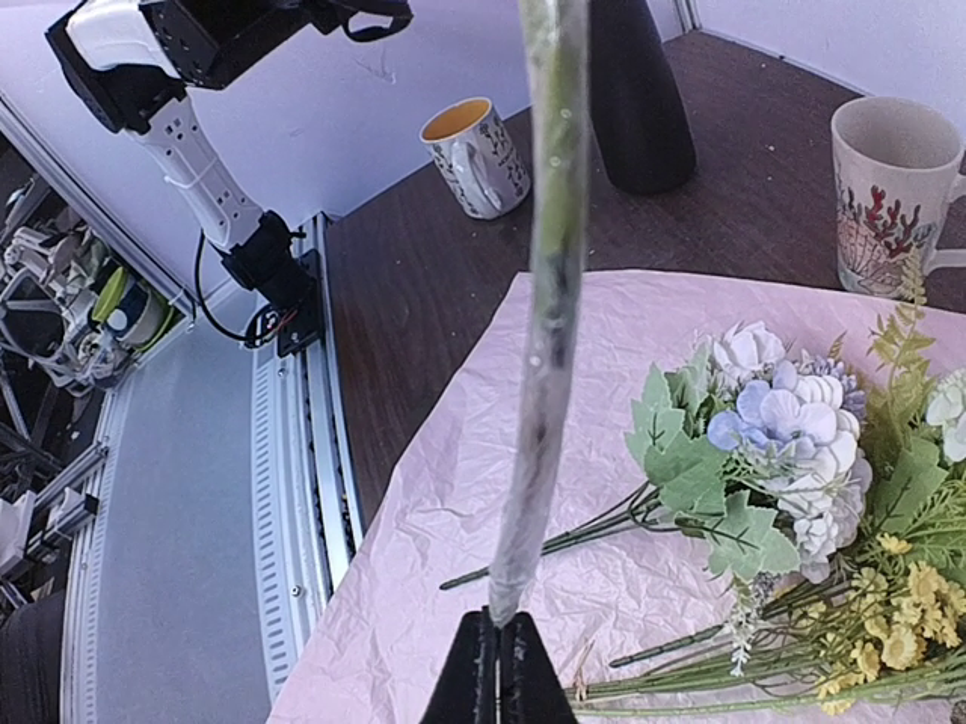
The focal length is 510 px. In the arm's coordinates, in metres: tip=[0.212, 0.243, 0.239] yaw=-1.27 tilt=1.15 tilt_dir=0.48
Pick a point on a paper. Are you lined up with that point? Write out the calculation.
Paper: pixel (628, 592)
Spot straight below the gripper: (641, 679)
Error right in the picture ≈ -0.003 m
Error up in the picture ≈ 0.058 m
Picture right, in the arm's axes = (cos(yaw), sin(yaw)) = (cos(-1.27), sin(-1.27)) = (0.296, -0.955)
Picture up, in the arm's axes = (-sin(yaw), cos(yaw)) = (0.955, 0.296)
Move = error right × picture right + error up × picture up = -0.003 × (0.296, -0.955) + 0.058 × (0.955, 0.296) = (0.055, 0.020) m
Goal = tip + move = (0.212, 0.243) + (0.055, 0.020) = (0.267, 0.263) m
Length of the move = √(0.055² + 0.020²) = 0.059 m
Lined up (within 0.02 m)? 0.059 ≥ 0.02, so no
